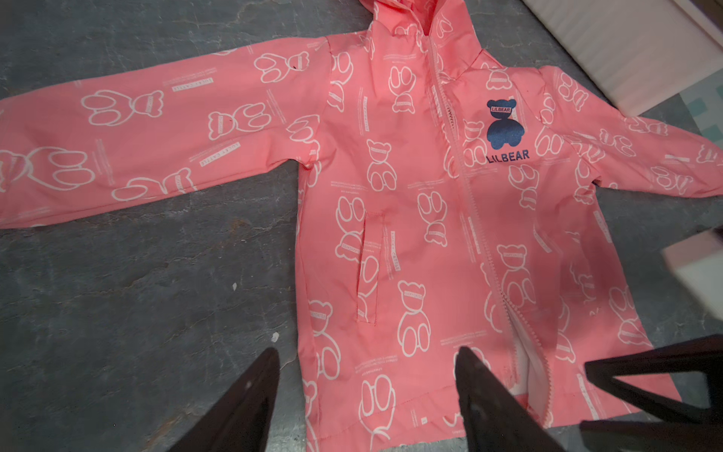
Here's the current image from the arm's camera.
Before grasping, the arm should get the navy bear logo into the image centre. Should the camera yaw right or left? Right
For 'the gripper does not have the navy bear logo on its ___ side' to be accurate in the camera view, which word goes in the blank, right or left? Left
